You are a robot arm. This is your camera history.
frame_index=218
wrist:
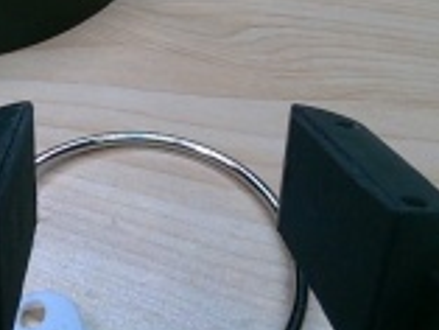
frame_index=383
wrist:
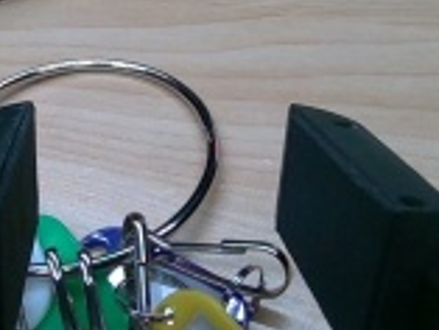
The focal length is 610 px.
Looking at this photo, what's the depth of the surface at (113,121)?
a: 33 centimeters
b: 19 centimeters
b
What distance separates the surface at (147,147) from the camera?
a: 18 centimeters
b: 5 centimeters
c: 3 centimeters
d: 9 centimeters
a
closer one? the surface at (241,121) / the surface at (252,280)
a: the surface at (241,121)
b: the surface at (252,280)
b
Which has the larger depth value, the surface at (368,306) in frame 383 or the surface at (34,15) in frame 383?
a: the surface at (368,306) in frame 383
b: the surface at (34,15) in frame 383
b
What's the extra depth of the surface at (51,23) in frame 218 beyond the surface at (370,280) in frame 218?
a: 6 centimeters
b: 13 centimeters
b
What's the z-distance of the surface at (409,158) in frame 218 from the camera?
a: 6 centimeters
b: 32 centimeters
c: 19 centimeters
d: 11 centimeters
c
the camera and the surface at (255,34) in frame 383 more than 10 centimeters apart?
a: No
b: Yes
b
